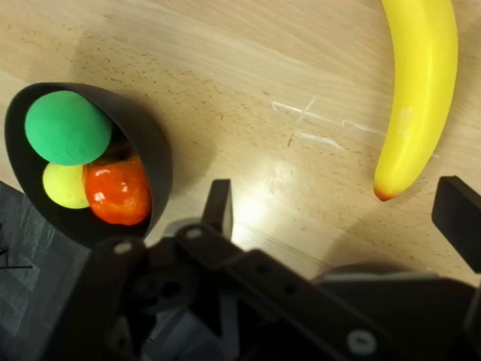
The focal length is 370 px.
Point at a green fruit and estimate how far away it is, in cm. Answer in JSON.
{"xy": [68, 126], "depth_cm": 29.7}
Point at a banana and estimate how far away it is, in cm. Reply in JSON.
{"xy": [422, 21], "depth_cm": 22.6}
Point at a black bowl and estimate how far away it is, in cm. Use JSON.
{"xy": [76, 222], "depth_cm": 39.7}
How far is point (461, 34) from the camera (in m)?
0.25
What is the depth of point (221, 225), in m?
0.12
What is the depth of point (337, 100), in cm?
29.4
